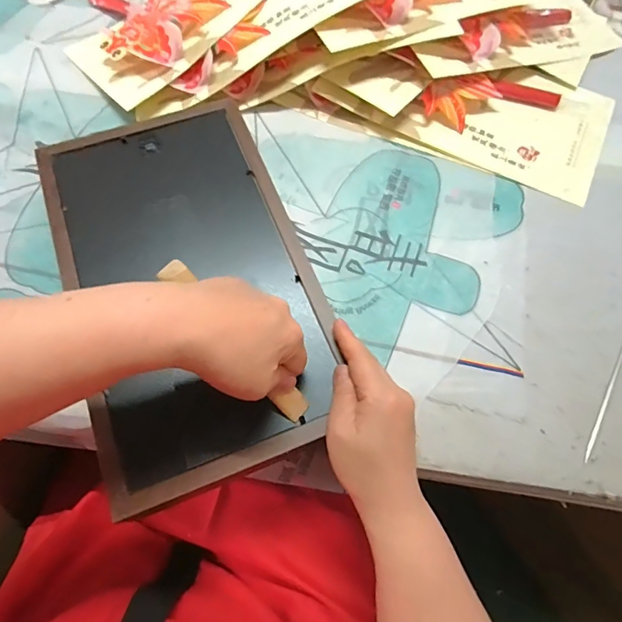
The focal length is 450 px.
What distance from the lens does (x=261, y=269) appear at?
0.383 meters

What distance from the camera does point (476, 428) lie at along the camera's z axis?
1.229 ft

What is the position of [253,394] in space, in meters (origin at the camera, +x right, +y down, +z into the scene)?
(-0.036, 0.052, 0.276)

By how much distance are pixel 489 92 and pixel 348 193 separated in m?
0.212

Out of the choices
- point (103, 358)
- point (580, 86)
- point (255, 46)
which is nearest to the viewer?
point (103, 358)

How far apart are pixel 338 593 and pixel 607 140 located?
0.555 m

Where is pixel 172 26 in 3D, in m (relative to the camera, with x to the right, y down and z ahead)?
(-0.157, -0.324, 0.507)

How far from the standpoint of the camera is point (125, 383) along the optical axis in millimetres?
343

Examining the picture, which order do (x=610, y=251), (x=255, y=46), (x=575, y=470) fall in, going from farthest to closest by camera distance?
(x=255, y=46) → (x=610, y=251) → (x=575, y=470)

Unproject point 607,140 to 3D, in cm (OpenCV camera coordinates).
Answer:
(34.1, -19.7, 51.2)

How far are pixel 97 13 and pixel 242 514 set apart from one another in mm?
644

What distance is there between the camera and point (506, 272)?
438 millimetres

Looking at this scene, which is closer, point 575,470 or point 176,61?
point 575,470

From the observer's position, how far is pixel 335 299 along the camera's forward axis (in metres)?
0.419

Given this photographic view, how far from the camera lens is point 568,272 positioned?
0.436 meters

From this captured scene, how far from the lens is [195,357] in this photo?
251 mm

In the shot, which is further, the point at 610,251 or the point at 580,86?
the point at 580,86

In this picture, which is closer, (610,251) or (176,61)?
(610,251)

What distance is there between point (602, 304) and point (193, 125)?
432mm

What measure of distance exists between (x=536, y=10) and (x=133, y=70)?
488mm

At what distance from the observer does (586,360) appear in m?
0.403

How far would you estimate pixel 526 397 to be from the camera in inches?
15.23

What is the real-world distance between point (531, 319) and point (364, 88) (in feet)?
1.013
